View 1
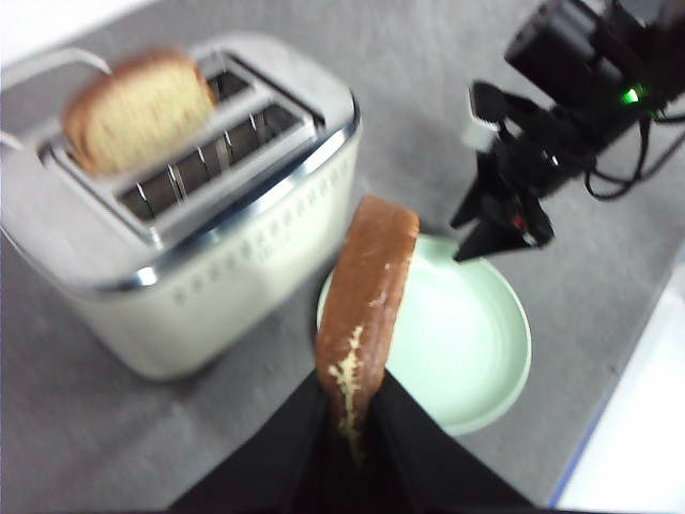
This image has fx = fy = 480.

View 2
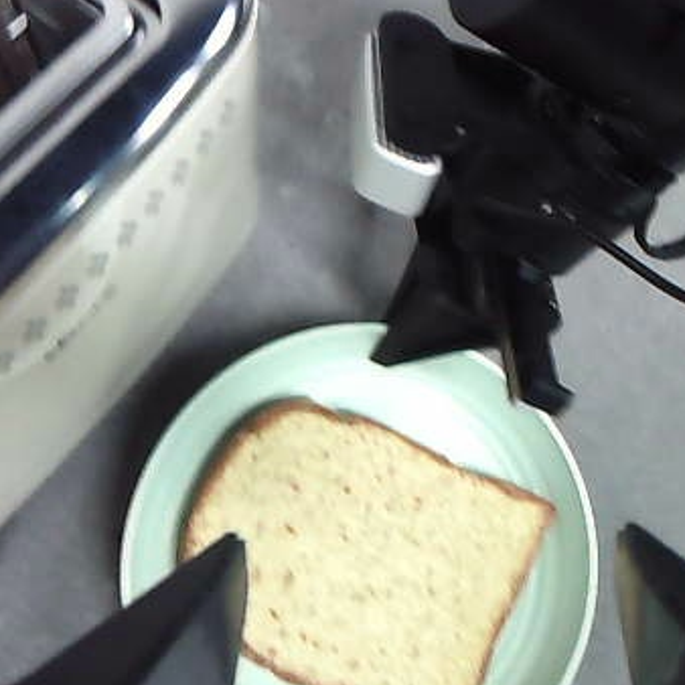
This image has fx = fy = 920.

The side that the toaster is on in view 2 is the left.
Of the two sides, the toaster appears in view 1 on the left.
